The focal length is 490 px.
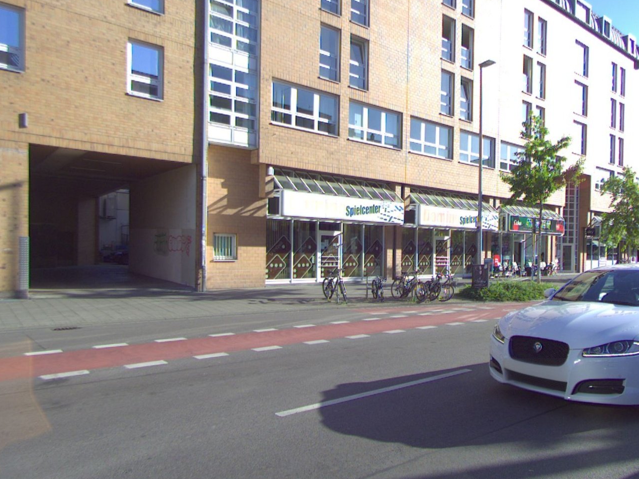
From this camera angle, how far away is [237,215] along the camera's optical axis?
63.6 ft

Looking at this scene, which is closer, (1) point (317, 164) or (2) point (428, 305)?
(2) point (428, 305)

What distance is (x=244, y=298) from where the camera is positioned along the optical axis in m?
15.9

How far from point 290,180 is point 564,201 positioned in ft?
72.7

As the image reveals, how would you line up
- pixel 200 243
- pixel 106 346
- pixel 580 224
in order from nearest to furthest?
1. pixel 106 346
2. pixel 200 243
3. pixel 580 224

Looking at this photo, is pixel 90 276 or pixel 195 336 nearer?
pixel 195 336

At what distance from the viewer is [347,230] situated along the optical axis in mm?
22950

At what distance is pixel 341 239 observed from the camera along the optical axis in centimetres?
2257

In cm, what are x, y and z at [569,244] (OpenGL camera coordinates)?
(1951, -38, -3714)

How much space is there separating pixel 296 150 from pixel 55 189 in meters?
16.5

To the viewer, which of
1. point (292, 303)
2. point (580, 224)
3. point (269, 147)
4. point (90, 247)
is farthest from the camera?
point (580, 224)

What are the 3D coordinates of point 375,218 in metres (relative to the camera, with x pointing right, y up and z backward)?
(2.50, 0.91, -21.96)

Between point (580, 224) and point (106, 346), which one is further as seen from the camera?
point (580, 224)

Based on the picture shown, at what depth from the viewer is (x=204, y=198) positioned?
1771 cm

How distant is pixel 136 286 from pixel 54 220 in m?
15.8

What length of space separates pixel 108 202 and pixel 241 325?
29486mm

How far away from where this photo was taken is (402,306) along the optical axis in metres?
15.1

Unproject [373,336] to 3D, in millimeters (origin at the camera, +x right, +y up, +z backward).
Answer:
(1035, -1766, -9288)

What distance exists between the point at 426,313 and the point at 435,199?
14.3 m

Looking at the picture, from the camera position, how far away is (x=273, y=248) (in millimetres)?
20518

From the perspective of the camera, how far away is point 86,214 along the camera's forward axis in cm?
3129

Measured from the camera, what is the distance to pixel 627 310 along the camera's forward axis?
494cm

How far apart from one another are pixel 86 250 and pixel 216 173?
53.8 feet
